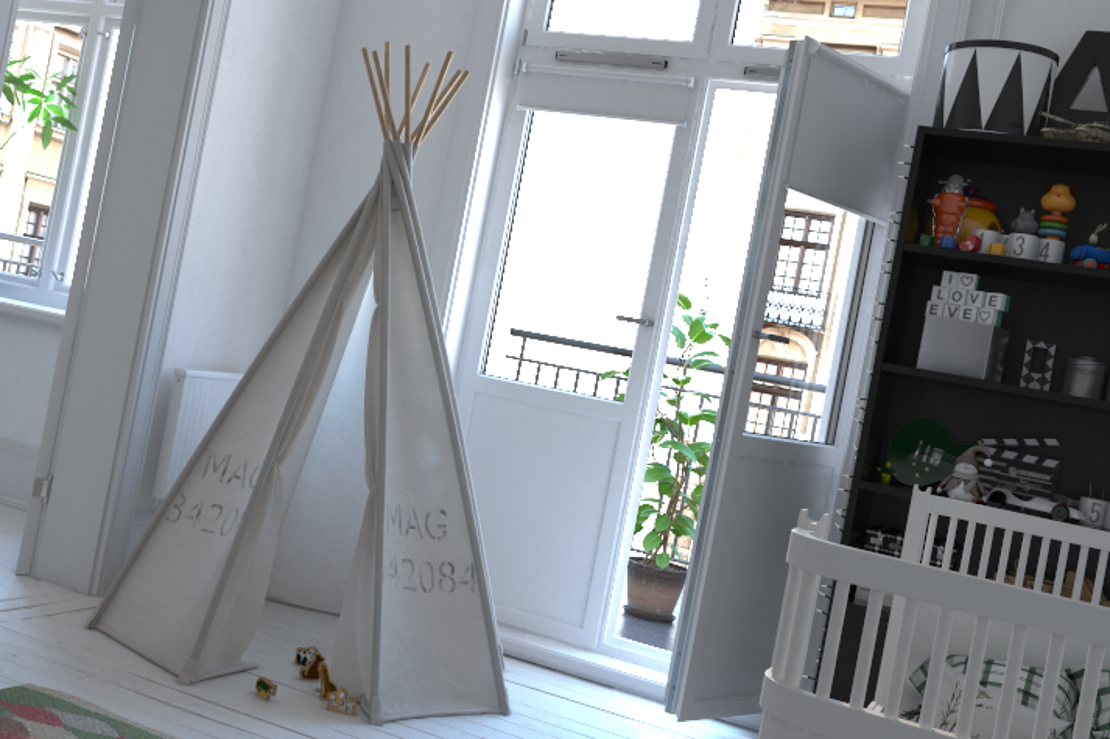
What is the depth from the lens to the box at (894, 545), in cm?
356.2
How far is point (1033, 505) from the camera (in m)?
3.353
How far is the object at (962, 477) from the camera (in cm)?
334.6
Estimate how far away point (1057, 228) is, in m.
3.384
